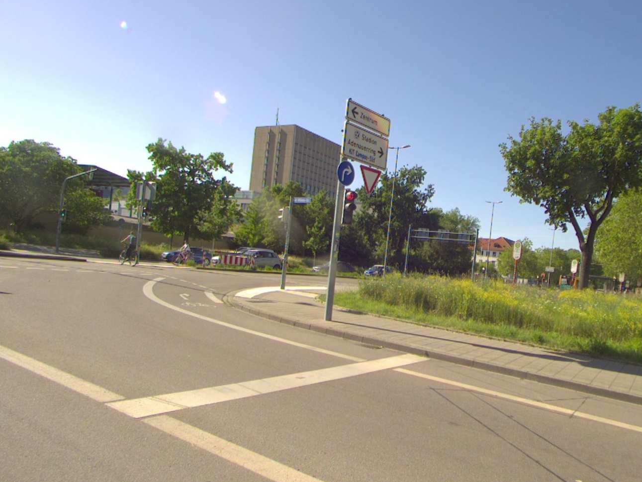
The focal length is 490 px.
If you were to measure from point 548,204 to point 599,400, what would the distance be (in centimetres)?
2172

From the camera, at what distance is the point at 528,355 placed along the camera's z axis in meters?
9.77

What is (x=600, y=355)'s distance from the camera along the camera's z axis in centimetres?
1000

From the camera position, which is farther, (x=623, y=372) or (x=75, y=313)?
(x=75, y=313)

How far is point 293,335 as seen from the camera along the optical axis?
10.3m

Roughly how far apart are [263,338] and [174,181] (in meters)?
45.8

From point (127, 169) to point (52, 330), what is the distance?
48905 mm

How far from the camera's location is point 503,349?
10177 millimetres

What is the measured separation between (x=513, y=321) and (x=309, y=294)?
26.7 feet

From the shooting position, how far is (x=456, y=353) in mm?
9457

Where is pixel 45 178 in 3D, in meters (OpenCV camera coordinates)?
(-22.73, -4.91, 44.83)

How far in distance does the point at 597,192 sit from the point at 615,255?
3337cm

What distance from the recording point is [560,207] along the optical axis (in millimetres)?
23234

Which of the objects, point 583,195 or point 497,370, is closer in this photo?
point 497,370

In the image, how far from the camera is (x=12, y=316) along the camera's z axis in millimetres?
9009

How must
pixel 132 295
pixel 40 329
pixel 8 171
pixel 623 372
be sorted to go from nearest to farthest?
pixel 40 329, pixel 623 372, pixel 132 295, pixel 8 171

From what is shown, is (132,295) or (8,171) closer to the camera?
(132,295)

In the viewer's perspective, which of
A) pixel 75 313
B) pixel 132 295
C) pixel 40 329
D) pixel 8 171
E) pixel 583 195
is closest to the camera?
pixel 40 329

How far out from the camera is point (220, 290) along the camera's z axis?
18.0m

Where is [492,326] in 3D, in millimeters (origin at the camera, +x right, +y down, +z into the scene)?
(4553, 2181, 12473)

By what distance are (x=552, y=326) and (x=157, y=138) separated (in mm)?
48904

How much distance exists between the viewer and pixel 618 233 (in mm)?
50749

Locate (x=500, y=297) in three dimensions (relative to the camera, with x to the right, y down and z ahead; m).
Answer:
(5.12, 1.54, 13.41)
